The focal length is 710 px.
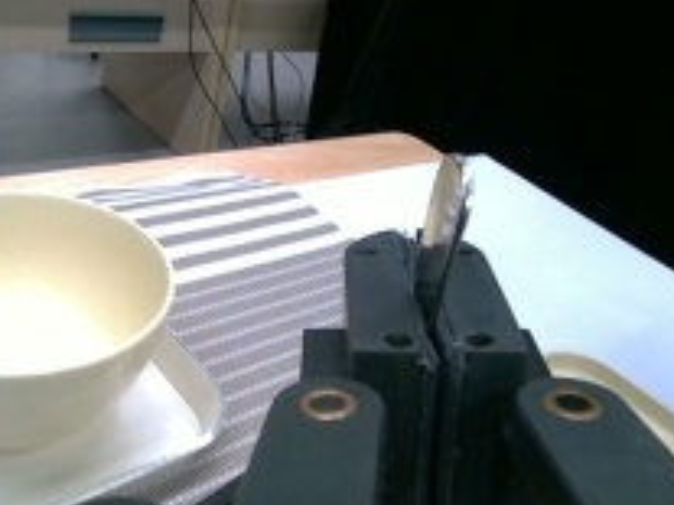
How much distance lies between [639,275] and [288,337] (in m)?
0.32

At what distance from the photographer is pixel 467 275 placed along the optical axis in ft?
0.32

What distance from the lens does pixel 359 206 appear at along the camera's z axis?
1.767 feet

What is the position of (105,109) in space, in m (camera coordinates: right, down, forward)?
(-0.642, -0.399, 1.959)

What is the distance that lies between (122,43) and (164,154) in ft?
1.18

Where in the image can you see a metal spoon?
[447, 203]

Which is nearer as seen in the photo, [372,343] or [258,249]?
[372,343]

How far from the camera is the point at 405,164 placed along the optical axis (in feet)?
2.20

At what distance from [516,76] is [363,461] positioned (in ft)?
4.89

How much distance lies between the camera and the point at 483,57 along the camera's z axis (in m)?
1.52

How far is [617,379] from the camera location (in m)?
0.41

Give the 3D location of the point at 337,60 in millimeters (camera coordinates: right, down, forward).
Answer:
(0, -422, 1549)

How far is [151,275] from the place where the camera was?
309 mm

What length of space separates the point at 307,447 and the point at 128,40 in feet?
5.22

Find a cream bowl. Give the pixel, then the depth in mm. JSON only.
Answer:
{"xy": [4, 307], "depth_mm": 327}

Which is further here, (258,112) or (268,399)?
(258,112)

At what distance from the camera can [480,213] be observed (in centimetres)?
58.2

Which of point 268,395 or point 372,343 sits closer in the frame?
point 372,343

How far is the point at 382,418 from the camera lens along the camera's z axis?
70 mm
